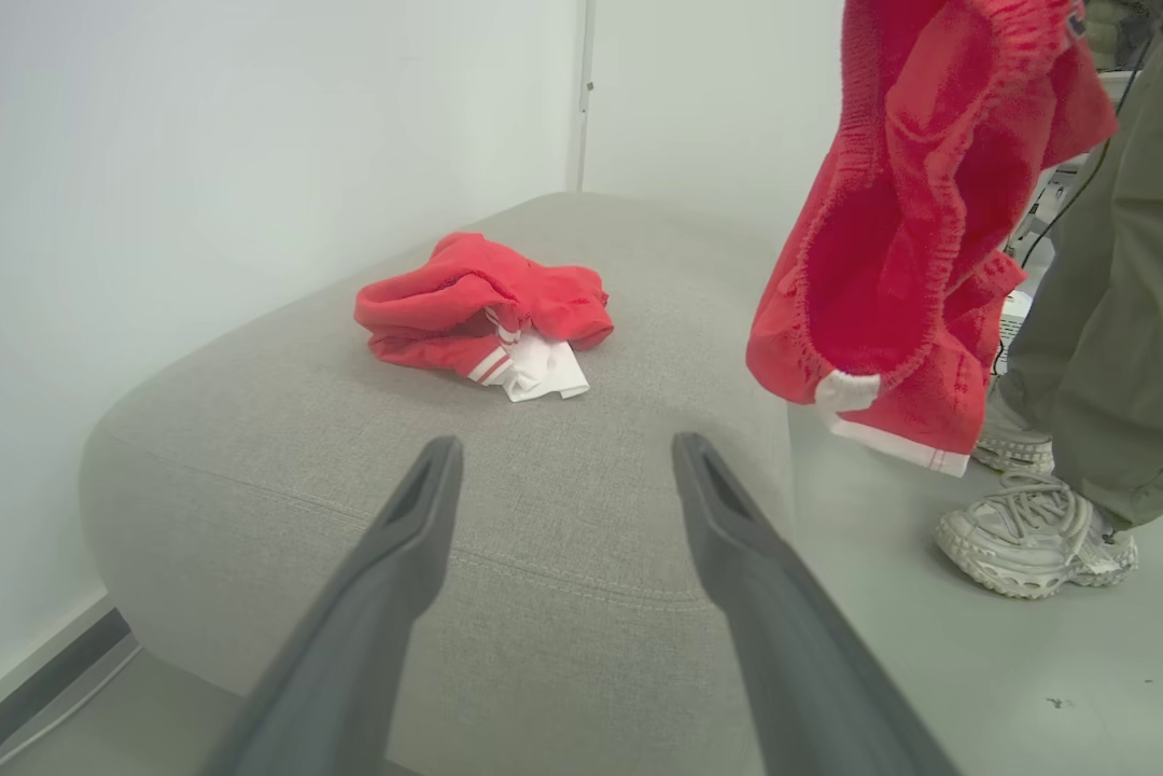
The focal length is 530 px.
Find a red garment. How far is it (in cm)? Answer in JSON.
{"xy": [439, 314], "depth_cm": 36.4}
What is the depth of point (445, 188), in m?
1.04
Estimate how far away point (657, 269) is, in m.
0.65
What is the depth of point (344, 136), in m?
0.75
